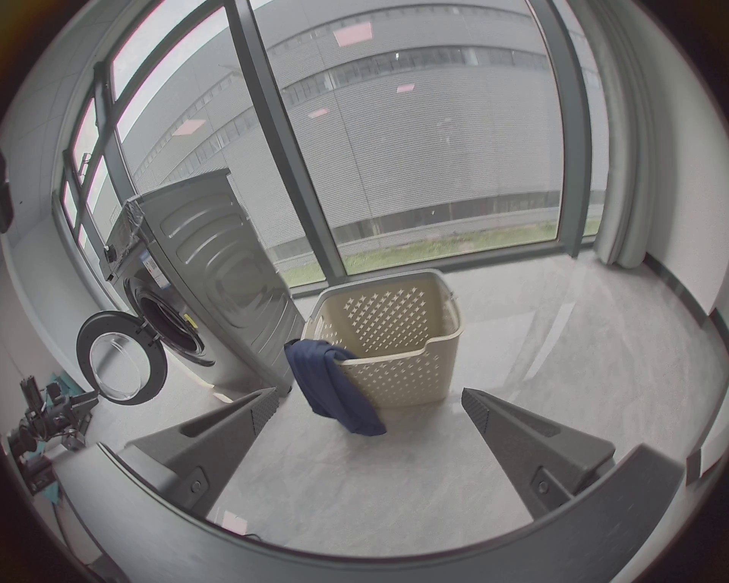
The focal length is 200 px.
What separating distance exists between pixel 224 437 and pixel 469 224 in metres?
1.227

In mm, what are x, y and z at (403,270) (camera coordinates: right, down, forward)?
(227, -119, 1155)

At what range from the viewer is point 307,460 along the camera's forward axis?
0.505m

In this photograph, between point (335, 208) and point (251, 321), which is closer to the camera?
point (251, 321)

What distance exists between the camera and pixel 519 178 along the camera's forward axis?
2.649 ft

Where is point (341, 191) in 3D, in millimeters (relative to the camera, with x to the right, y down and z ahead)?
(-122, -521, 963)

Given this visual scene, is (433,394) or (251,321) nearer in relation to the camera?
(433,394)

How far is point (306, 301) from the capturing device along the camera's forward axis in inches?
50.80

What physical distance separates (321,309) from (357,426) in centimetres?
36.5

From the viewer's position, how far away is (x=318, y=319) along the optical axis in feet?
1.857

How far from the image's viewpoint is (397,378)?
0.451m

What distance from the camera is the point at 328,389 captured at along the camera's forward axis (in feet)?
1.346

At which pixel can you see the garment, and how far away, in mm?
(331, 378), 397 mm

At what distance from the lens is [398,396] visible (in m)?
0.525

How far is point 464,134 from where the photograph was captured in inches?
28.80

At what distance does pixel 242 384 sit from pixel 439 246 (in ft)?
4.019

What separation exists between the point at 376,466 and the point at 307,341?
1.411 feet

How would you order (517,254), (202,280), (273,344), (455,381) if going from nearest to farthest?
(202,280), (455,381), (273,344), (517,254)
